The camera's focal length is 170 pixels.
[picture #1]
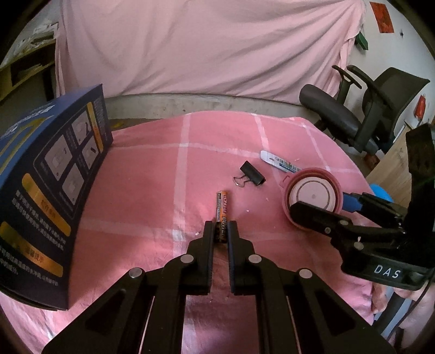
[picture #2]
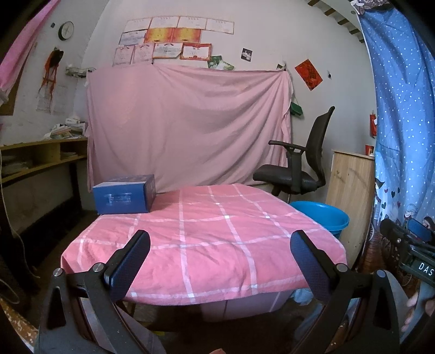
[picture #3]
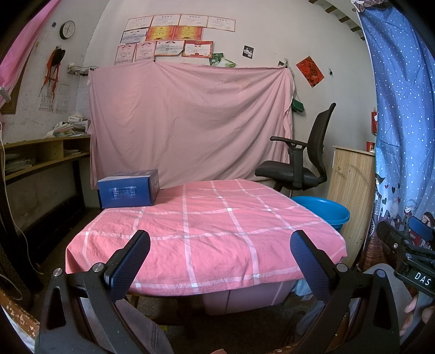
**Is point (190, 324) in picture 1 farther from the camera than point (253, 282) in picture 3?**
nope

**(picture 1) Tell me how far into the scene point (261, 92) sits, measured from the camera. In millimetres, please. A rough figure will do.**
897 mm

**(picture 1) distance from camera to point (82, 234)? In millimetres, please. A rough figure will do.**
86 mm

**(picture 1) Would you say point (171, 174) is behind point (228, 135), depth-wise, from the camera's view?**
nope

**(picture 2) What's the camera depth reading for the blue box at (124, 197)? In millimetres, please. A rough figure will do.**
343 mm

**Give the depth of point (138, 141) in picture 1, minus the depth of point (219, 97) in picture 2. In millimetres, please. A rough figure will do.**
-1101 mm

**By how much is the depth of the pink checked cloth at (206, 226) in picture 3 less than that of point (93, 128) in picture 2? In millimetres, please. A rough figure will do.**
714 mm

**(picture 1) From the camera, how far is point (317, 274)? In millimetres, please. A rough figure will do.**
98 mm

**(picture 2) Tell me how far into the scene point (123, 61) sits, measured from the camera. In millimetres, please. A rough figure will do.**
1014 mm

